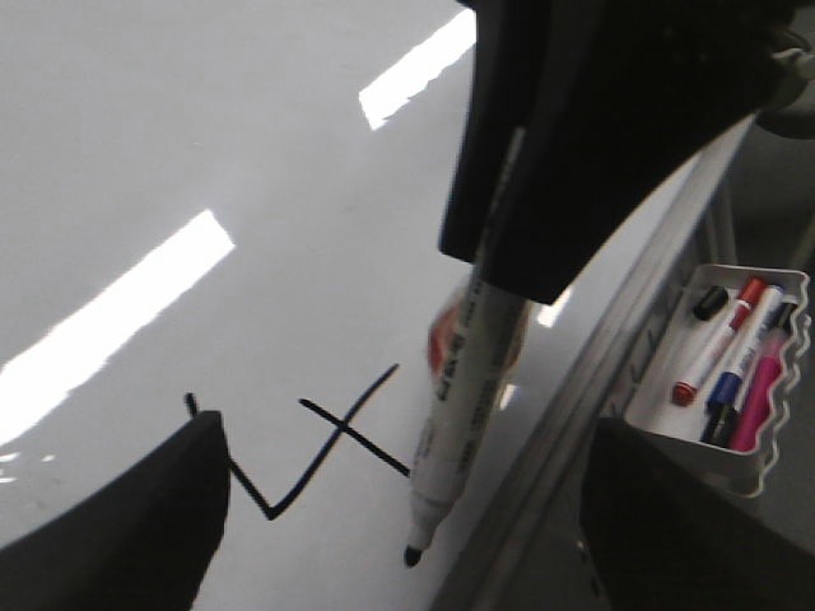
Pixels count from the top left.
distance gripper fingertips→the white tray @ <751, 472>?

0.372 metres

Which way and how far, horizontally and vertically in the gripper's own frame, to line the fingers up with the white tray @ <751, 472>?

right by 0.222 metres, then down by 0.184 metres

